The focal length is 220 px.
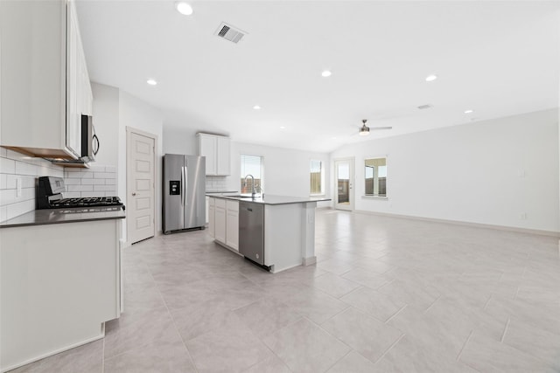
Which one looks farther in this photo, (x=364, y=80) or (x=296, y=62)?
(x=364, y=80)

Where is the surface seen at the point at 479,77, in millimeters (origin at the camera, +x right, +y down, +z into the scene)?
(3057, -1672, 3408)

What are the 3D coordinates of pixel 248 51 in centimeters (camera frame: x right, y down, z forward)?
(-39, -165, 271)

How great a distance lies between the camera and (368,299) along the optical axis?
2.18 metres

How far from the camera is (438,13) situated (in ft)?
6.93

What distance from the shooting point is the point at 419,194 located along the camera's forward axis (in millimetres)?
6773

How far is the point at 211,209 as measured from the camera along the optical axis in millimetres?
4195

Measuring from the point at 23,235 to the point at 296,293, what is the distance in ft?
6.93

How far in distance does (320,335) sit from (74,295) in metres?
1.73

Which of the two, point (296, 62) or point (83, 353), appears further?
point (296, 62)

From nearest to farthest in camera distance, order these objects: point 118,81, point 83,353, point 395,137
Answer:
point 83,353 < point 118,81 < point 395,137

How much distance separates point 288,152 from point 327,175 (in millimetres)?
2247

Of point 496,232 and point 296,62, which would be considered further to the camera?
point 496,232

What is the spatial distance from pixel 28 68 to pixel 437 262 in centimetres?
456

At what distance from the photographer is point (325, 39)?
2.50 m

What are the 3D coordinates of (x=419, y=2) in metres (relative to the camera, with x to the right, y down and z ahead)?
(1.24, -1.64, 1.98)

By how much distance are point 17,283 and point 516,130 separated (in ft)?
27.2

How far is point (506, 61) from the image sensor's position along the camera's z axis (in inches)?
117

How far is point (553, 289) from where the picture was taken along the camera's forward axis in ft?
7.79

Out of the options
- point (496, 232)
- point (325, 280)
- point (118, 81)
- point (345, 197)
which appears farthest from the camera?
point (345, 197)

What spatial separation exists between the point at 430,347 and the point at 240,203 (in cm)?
252

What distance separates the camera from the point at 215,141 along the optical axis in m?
6.04

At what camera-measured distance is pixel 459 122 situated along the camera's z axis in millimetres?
5867
